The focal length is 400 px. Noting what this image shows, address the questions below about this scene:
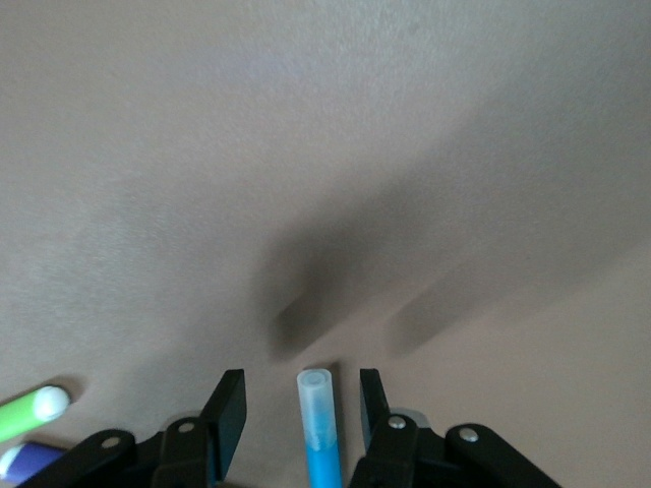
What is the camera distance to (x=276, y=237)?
162mm

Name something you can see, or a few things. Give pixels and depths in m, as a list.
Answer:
- blue marker (319, 427): 0.181 m

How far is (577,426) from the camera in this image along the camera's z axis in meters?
0.195

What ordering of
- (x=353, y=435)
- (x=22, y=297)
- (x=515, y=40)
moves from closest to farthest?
(x=515, y=40) → (x=22, y=297) → (x=353, y=435)

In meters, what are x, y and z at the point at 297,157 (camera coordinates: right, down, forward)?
(-0.012, -0.034, 0.153)

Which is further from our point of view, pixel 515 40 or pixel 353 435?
pixel 353 435

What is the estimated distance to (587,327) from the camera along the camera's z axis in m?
0.178

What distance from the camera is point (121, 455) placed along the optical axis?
102 mm

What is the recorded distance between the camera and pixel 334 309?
0.172 metres

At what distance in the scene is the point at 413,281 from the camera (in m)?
0.169

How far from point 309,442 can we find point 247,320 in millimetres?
66

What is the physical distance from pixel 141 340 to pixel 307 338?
0.074 m

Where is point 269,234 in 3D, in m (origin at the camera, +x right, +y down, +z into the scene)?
(-0.024, -0.005, 0.161)

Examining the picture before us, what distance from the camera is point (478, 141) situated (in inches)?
6.01

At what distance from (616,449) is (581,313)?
84 mm

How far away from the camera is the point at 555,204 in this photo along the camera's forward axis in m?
0.161

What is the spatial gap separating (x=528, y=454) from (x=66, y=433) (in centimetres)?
22.9

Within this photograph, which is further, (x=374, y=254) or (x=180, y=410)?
(x=180, y=410)
